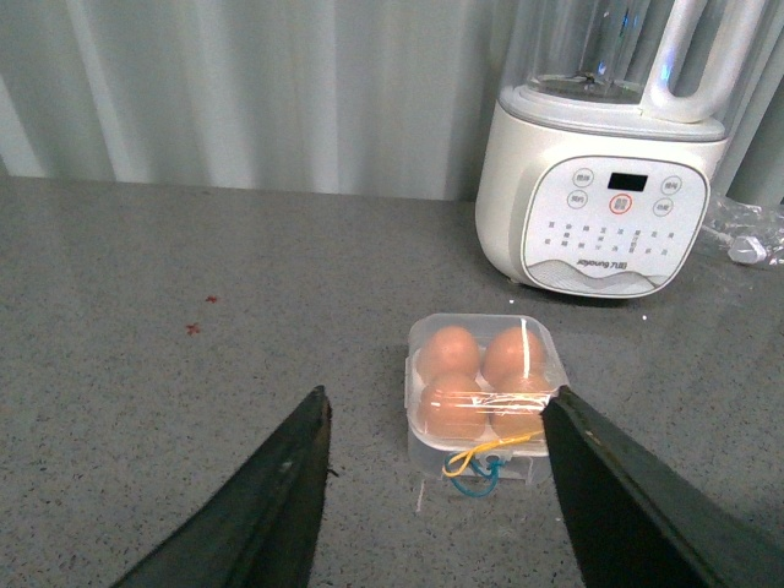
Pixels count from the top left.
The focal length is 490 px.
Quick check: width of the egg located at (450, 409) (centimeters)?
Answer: about 3.5cm
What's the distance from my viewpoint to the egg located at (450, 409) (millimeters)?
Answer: about 277mm
